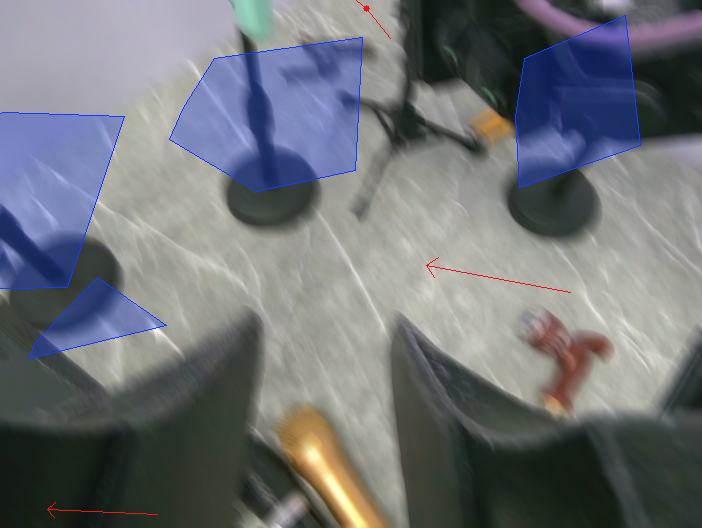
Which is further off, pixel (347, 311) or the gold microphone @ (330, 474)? Pixel (347, 311)
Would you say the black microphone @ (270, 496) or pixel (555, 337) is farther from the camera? Pixel (555, 337)
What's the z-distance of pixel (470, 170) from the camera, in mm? 593 mm
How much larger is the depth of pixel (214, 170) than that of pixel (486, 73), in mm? 268 mm
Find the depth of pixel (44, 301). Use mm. 465 mm
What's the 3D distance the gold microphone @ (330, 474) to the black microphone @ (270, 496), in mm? 51 mm
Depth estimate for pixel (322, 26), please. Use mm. 710 mm
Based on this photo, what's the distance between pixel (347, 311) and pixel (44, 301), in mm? 304 mm
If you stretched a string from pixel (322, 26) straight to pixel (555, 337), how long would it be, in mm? 550 mm
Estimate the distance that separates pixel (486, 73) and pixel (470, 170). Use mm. 295 mm
